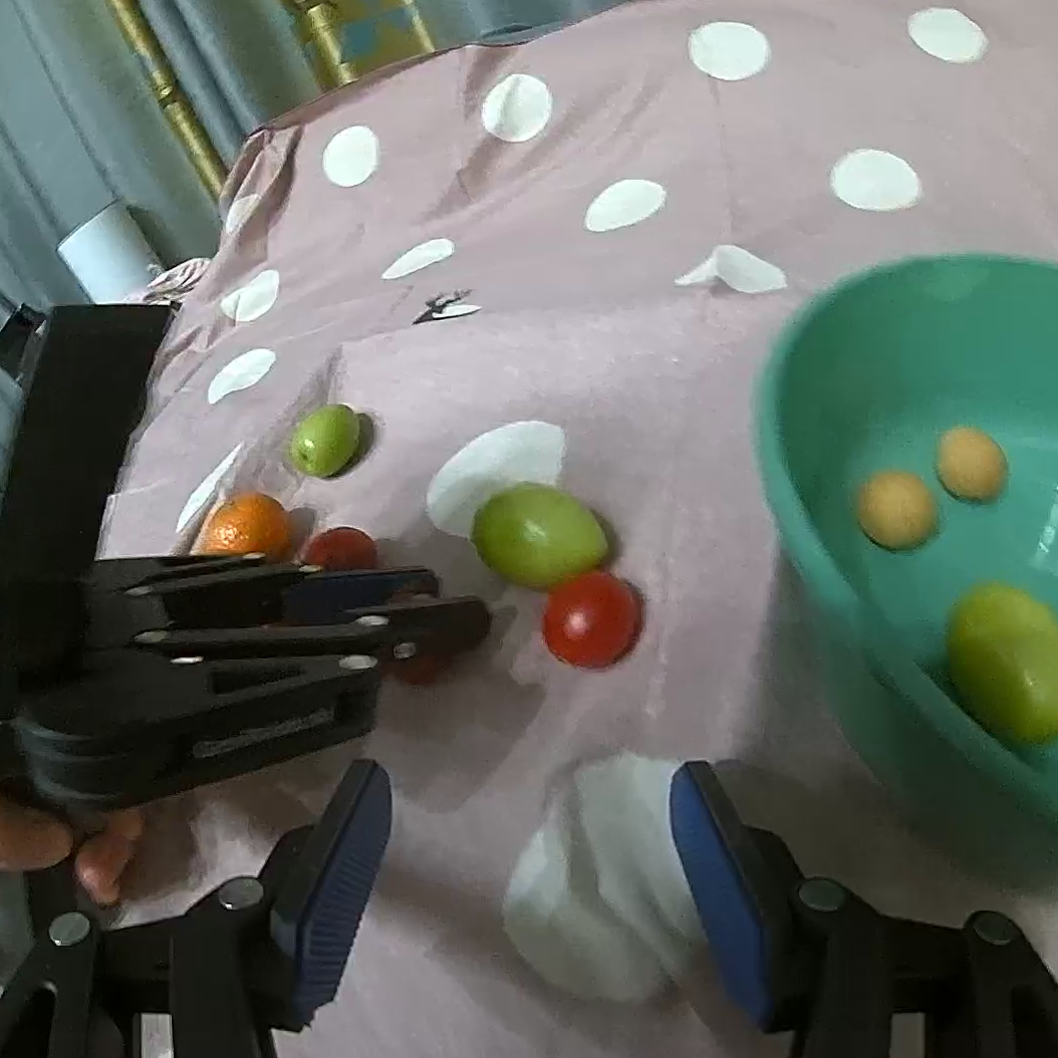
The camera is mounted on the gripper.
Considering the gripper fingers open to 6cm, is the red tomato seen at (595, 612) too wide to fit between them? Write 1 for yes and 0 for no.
0
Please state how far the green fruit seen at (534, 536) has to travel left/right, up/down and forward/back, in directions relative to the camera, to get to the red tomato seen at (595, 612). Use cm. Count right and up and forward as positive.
[1.8, -2.4, -1.7]
